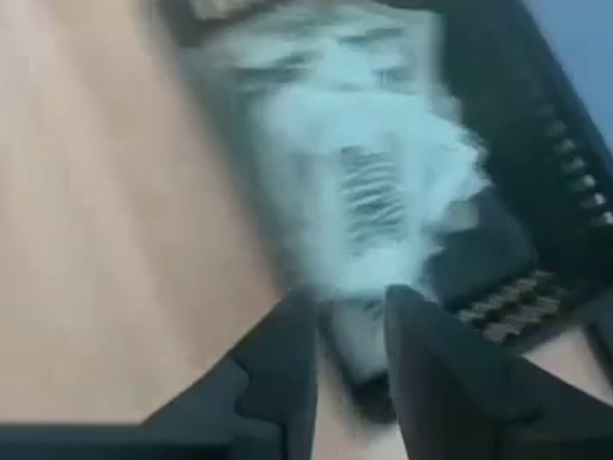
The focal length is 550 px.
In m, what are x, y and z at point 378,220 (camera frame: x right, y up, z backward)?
(0.021, 0.003, -0.164)

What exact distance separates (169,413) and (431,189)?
13.2cm

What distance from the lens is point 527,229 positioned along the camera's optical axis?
212mm

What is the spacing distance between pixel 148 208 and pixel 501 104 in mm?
135

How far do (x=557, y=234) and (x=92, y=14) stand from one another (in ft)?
0.651

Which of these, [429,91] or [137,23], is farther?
[137,23]

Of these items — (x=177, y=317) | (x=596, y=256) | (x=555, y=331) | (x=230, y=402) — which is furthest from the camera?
(x=177, y=317)

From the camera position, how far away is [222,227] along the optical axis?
212mm

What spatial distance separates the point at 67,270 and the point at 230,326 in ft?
0.215

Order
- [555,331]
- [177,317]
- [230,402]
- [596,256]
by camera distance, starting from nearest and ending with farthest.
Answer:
[230,402], [555,331], [596,256], [177,317]

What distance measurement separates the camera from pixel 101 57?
217mm

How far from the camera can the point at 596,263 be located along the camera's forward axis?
0.184 meters

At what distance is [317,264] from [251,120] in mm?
52

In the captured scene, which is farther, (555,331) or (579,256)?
(579,256)

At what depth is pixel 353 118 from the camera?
164 millimetres

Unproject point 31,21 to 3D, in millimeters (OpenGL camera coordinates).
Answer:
(-112, 85, -217)

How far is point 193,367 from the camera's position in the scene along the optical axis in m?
0.205

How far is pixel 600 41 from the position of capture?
25.0 cm

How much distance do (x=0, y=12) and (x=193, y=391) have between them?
0.709ft

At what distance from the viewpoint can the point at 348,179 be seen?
0.527 ft

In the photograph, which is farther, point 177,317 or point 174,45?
point 177,317

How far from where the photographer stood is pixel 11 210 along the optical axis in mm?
207

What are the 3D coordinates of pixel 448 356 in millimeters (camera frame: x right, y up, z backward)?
(19, -17, -76)
